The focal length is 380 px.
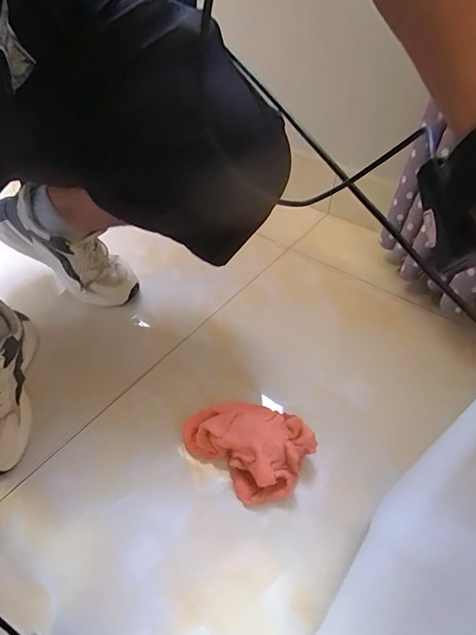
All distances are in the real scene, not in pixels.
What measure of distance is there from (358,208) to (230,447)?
651mm

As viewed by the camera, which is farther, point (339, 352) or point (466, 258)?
point (339, 352)

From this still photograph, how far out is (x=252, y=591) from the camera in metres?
0.433

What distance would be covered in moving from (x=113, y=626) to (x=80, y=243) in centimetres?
57.8

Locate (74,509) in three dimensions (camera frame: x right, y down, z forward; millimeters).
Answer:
(-211, 248, 480)

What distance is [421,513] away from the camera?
1.258ft

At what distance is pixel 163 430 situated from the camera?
587mm

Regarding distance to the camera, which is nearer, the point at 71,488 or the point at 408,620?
the point at 408,620

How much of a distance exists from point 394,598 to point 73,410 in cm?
51.7

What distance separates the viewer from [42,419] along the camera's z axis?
0.598 metres

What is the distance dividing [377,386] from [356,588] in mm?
327

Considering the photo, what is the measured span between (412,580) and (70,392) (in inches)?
22.05

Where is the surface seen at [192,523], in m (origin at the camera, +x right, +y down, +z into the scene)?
(-0.060, 0.272, 0.487)

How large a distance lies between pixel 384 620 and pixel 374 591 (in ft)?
0.089

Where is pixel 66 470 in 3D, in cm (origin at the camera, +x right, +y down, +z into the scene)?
(-24.2, 21.6, 52.8)

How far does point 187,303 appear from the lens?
81.1cm

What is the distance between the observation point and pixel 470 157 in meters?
0.201

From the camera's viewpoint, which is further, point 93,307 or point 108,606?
point 93,307

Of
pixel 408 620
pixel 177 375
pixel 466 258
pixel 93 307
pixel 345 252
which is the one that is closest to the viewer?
pixel 466 258

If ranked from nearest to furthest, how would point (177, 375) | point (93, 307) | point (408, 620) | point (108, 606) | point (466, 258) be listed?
1. point (466, 258)
2. point (408, 620)
3. point (108, 606)
4. point (177, 375)
5. point (93, 307)

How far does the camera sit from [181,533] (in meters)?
0.476

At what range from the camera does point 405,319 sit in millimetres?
748

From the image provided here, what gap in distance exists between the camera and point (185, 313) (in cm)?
79.9
